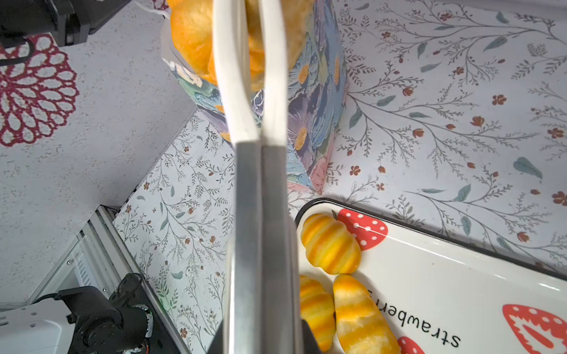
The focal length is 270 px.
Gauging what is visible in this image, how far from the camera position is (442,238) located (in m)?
0.346

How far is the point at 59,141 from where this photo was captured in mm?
509

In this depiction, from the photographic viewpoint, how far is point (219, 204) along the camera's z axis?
504 millimetres

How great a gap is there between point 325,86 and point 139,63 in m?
0.435

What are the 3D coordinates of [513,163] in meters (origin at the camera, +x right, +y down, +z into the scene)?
(0.293, -0.015, 0.365)

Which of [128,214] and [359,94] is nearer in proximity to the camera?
[359,94]

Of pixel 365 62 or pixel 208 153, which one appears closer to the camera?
pixel 365 62

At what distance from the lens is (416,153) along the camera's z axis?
1.353 feet

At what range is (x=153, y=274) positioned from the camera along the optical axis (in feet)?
1.634

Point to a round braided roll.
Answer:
[195, 23]

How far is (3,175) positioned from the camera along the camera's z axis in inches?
18.29

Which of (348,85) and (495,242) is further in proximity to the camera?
(348,85)

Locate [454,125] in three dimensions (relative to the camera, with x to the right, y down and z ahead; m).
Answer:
(0.247, -0.070, 0.408)

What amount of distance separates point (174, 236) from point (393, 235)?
393mm

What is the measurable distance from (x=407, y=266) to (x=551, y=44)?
0.358m

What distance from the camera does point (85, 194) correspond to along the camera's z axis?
0.594 metres

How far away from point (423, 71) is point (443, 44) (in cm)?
5.4

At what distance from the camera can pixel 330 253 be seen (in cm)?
35.5
